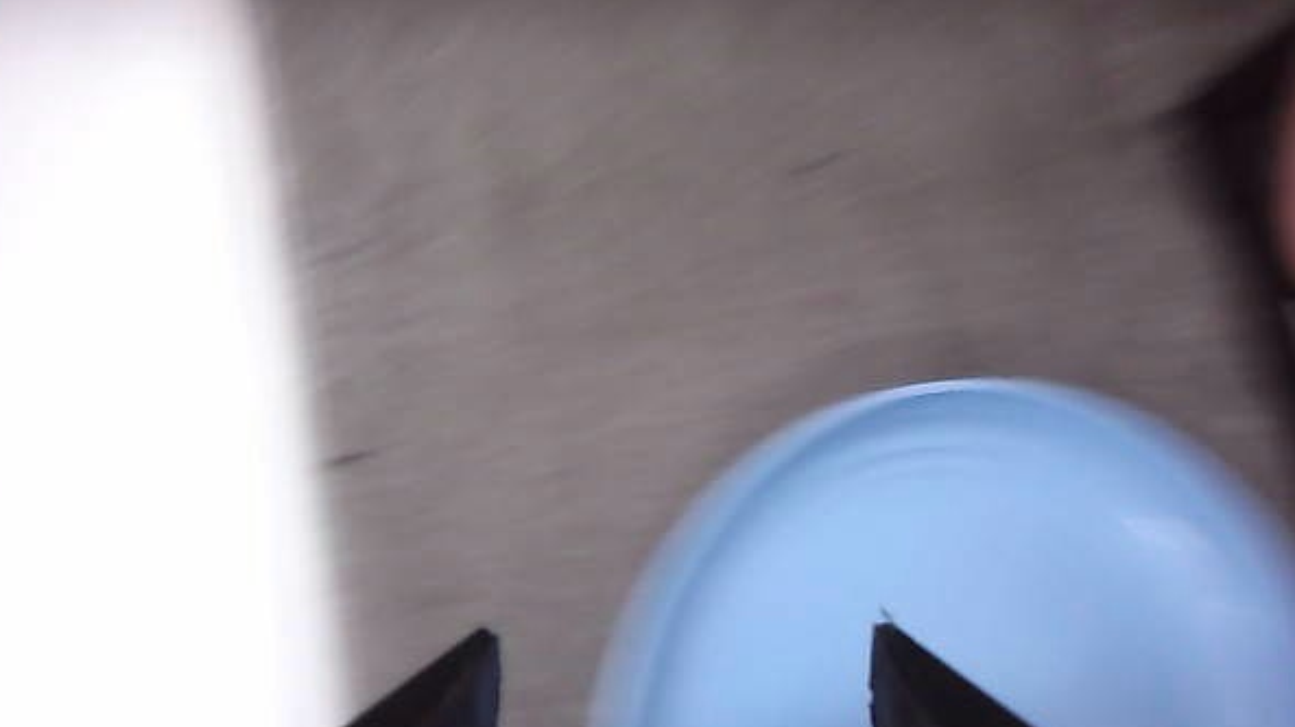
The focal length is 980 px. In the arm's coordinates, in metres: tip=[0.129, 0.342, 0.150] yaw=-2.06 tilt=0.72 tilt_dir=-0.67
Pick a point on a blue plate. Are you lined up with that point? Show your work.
Blue plate: at (1038, 527)
Where the gripper would land if lowered straight down: (601, 714)
Gap right in the picture ≈ 0.116 m
Gap up in the picture ≈ 0.052 m
Picture right, in the arm's axes = (cos(yaw), sin(yaw)) = (cos(-2.06), sin(-2.06)) = (-0.470, -0.883)
Picture up, in the arm's axes = (-sin(yaw), cos(yaw)) = (0.883, -0.470)
Move = gap right · picture right + gap up · picture up = 0.116 · (-0.470, -0.883) + 0.052 · (0.883, -0.470) = (-0.009, -0.127) m
Goal = tip + move = (0.129, 0.342) + (-0.009, -0.127) = (0.120, 0.215) m
Length of the move = √((-0.009)² + (-0.127)²) = 0.127 m
Lined up (within 0.02 m)? 0.127 ≥ 0.02, so no
